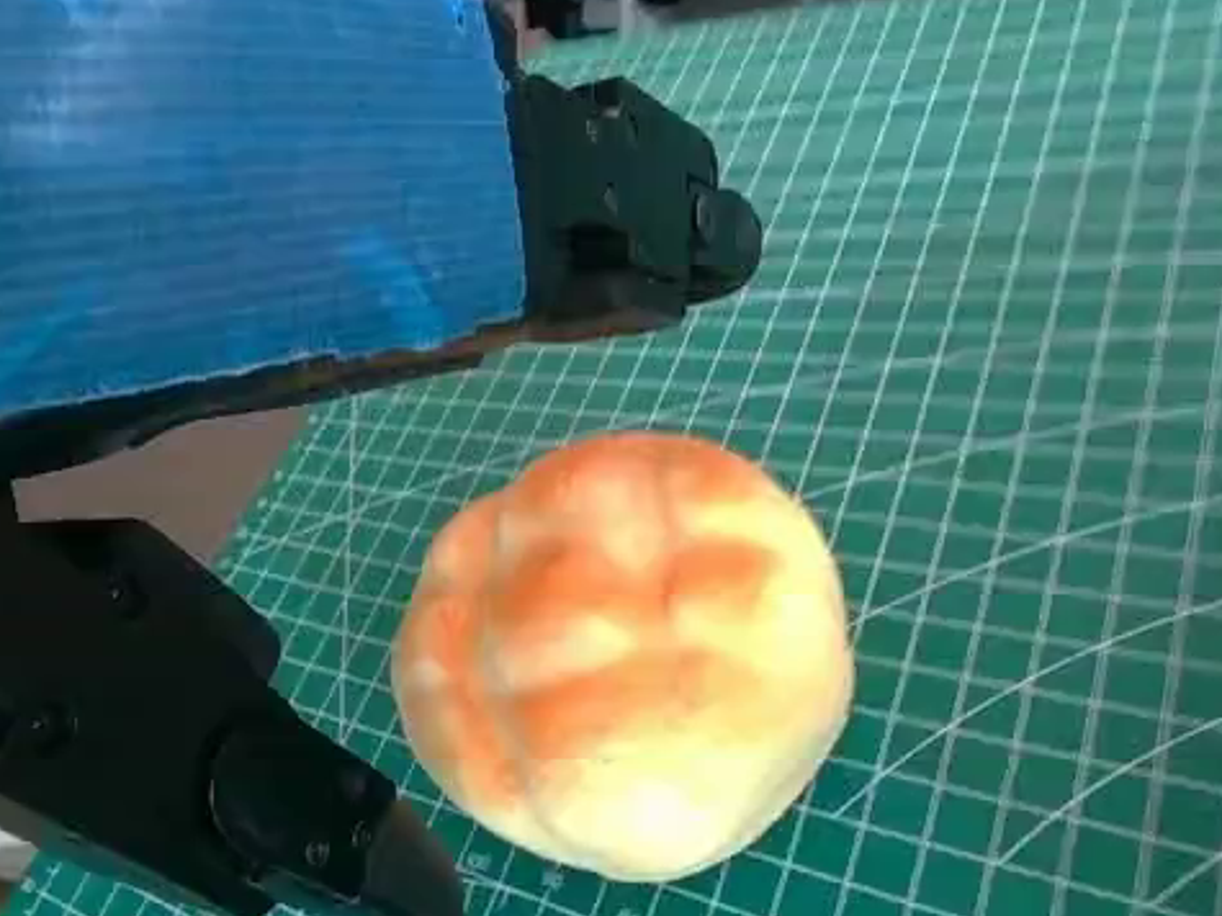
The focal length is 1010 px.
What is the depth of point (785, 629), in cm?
14.8
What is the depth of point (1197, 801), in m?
0.145
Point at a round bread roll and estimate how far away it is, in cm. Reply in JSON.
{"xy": [623, 647], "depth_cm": 14.6}
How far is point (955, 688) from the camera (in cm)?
16.9
